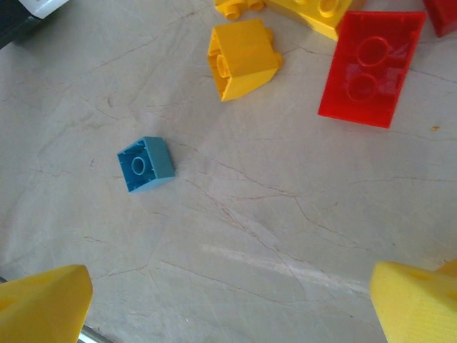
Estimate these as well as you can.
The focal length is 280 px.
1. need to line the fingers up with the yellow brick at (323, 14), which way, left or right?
right
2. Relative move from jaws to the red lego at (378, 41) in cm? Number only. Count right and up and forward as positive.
(6.6, 7.0, 6.8)
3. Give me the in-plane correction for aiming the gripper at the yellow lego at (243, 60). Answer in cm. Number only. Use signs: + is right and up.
(0.8, 6.0)
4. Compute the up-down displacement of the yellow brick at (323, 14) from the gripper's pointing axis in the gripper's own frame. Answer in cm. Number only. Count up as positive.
8.1
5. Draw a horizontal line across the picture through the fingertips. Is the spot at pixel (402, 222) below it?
no
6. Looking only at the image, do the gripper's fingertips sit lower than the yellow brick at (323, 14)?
yes
